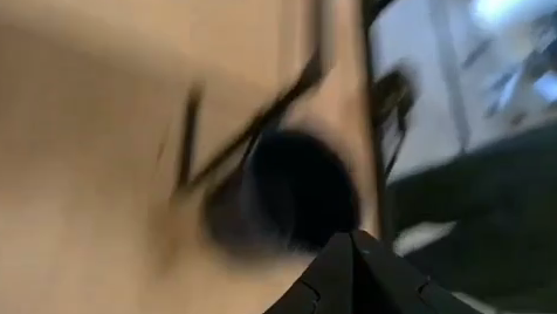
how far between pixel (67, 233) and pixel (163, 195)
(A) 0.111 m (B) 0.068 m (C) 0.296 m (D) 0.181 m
B

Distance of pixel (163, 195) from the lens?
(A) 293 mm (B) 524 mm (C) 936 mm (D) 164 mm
A

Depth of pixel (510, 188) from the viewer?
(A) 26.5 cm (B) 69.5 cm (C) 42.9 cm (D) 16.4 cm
B

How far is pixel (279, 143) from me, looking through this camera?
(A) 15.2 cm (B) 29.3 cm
B

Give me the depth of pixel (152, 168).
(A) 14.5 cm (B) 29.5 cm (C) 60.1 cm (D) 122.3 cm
B

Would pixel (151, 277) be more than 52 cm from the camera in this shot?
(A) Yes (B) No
B

